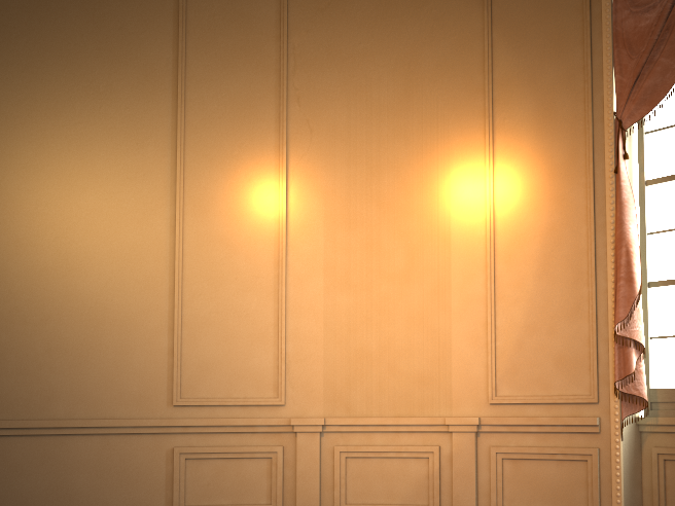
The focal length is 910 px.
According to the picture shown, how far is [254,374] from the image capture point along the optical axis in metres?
5.94

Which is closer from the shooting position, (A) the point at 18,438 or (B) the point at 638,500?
(B) the point at 638,500

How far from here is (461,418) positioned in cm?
553

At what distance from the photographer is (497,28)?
19.4ft

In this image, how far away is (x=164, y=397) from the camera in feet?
19.3

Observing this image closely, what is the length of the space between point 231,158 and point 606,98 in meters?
2.44

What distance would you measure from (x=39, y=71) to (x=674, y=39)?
12.6ft

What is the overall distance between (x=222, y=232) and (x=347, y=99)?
1.21 m

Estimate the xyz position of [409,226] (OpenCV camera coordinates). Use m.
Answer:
(0.46, -0.17, 5.94)

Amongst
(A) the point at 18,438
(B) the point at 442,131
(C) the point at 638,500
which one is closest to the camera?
(C) the point at 638,500

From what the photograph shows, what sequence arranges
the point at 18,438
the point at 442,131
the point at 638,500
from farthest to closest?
the point at 442,131
the point at 18,438
the point at 638,500

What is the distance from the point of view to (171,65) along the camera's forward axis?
6.25 metres

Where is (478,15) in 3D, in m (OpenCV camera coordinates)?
(0.92, -1.53, 5.99)

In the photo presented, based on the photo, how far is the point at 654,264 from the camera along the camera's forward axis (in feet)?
17.5

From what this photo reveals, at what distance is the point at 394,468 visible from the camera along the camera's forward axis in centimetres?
571

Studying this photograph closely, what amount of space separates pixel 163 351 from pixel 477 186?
7.43 ft

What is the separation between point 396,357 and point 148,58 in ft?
8.31

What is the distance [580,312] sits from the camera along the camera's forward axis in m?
5.33

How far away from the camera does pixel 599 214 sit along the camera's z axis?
535 centimetres

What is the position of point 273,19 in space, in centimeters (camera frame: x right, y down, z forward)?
(-42, -155, 634)

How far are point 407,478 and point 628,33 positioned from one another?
9.91 ft
